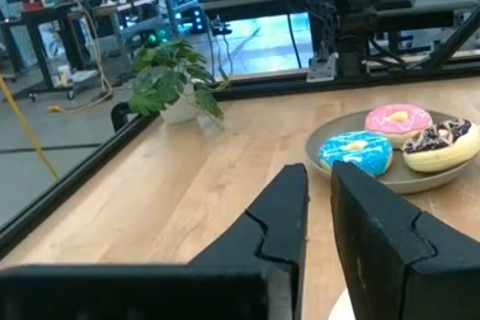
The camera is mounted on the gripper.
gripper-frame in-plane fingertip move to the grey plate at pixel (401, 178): Right by 12.2 centimetres and down by 17.0 centimetres
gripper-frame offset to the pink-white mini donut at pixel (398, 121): Right by 13.6 centimetres, down by 13.8 centimetres and forward by 36.4 centimetres
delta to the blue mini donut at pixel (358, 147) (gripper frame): Right by 8.0 centimetres, down by 15.0 centimetres and forward by 31.6 centimetres
